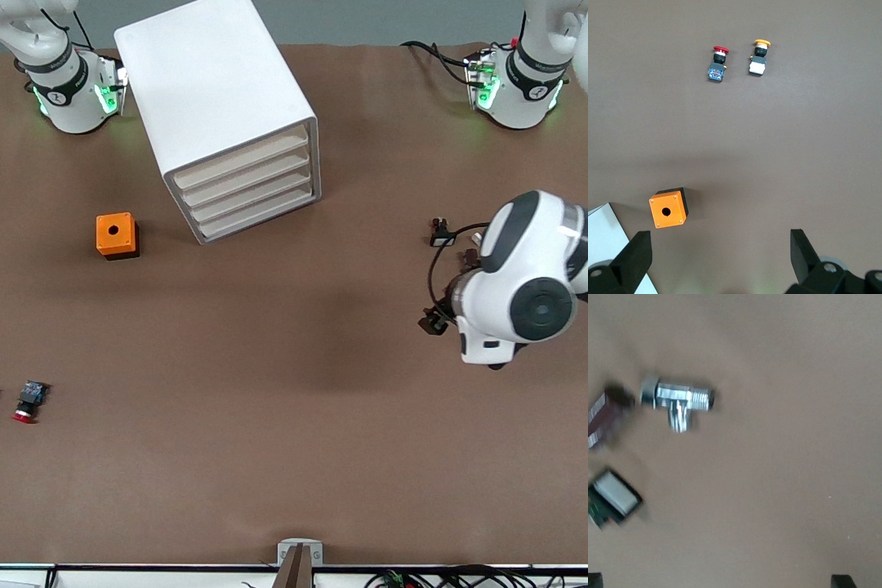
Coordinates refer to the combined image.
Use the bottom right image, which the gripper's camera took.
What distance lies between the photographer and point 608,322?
31.9cm

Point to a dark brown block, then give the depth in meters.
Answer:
[600,418], 0.331 meters

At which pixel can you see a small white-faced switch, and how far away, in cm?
(615, 498), 36.5 cm

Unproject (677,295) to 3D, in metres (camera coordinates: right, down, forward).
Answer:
(-0.043, -0.109, 0.292)

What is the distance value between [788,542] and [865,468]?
10.4cm

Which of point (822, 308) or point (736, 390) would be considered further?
point (736, 390)

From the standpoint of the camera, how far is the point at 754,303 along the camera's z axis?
0.277 meters

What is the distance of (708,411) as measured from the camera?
0.323 m

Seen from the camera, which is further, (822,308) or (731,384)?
(731,384)

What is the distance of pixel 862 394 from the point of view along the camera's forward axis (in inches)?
10.99

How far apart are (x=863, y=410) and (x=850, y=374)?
0.029 meters

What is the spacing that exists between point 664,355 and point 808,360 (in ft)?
0.380

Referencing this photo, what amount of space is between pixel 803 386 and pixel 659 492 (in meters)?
0.177

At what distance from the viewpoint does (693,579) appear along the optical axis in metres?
0.411

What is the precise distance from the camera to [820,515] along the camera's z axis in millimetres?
331

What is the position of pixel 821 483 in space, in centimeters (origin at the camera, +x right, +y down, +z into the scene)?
(7.2, 3.5, 31.8)

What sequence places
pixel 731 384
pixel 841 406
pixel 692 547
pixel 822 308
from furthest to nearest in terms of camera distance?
pixel 692 547
pixel 731 384
pixel 841 406
pixel 822 308

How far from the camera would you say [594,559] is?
1.470ft

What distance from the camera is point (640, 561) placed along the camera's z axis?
425 mm

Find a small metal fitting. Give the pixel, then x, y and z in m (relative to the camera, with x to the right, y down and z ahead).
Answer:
[675, 397], at (-0.047, -0.034, 0.307)
